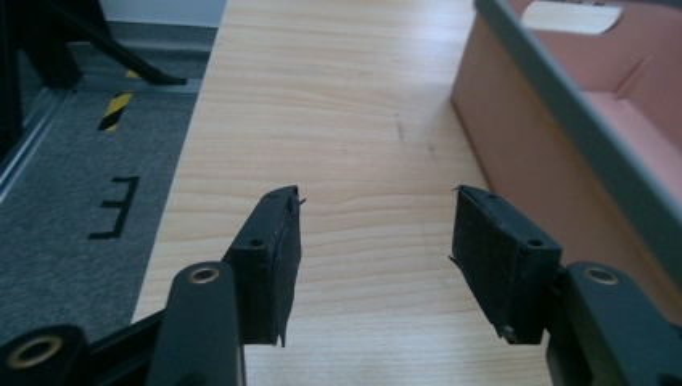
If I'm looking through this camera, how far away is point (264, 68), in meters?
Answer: Maybe 0.295 m.
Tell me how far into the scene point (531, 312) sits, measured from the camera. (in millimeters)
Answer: 75 mm or so.
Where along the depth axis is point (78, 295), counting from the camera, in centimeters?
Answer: That's 72.3 cm.
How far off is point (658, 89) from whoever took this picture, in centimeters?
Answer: Close to 29.2 cm.
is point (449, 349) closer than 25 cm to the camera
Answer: yes
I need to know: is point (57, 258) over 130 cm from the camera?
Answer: no
